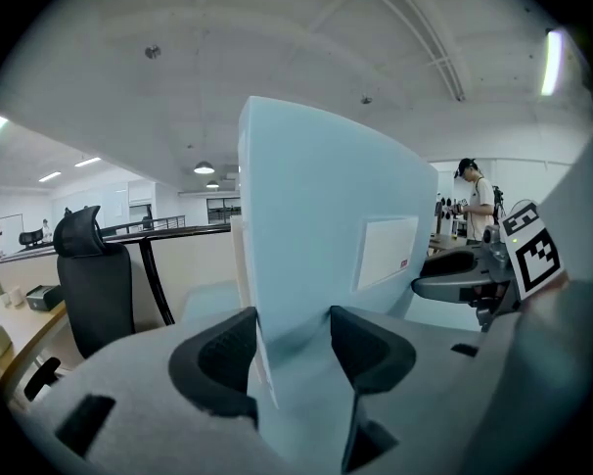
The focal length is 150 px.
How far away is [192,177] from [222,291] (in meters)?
6.42

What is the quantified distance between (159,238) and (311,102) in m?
3.77

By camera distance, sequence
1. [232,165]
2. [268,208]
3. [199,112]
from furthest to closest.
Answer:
[232,165] → [199,112] → [268,208]

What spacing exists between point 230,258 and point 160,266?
30.7 centimetres

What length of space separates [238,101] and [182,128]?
59.54 inches

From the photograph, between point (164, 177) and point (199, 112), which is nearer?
point (199, 112)

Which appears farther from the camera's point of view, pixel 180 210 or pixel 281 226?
pixel 180 210

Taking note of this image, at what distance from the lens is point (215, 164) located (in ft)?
15.04

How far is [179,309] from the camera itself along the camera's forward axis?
531 mm

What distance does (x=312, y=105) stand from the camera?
8.697 feet

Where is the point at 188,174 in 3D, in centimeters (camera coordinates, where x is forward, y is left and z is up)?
(461.4, 416.9, 241.7)

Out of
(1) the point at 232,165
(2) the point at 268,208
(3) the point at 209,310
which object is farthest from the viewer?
(1) the point at 232,165

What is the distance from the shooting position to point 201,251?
0.55 meters

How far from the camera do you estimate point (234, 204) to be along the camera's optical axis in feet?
21.14

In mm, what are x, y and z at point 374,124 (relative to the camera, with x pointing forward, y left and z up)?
(2940, -2005, 2856)

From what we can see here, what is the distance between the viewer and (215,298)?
1.655 feet

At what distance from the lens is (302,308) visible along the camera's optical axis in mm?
87

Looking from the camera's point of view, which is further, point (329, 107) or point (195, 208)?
point (195, 208)

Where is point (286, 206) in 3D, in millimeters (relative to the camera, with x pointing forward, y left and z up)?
(71, 5, 15)

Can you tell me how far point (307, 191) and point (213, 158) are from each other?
562.4cm

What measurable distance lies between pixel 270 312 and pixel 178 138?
471.2cm

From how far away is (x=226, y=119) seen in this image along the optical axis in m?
2.76

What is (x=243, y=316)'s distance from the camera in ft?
0.24
